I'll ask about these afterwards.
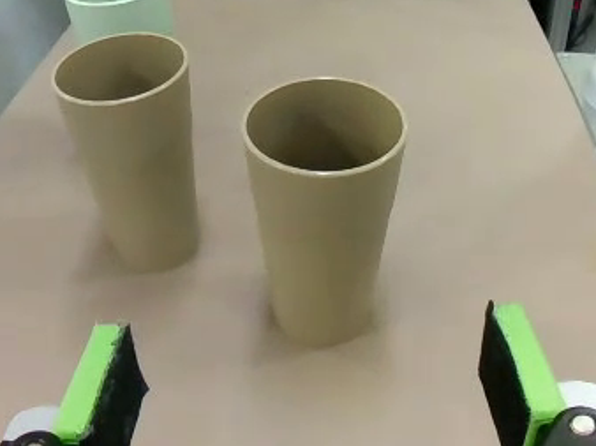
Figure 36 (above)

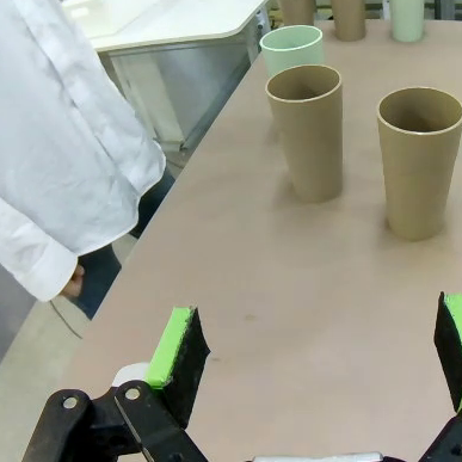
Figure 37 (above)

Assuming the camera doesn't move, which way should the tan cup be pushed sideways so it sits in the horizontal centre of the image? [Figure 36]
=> Right.
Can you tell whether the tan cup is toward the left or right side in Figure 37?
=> Right.
